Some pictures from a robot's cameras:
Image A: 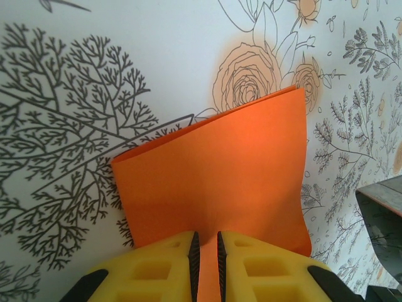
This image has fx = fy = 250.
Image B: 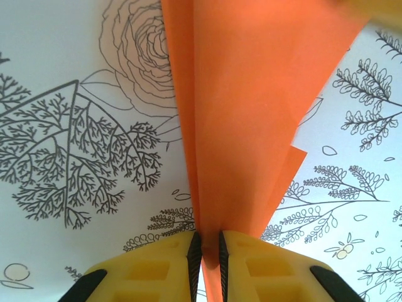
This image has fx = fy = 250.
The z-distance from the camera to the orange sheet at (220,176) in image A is 9.5 cm.
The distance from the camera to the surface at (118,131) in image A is 6.8 cm.
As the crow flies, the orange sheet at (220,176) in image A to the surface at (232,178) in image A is 0.7 cm.
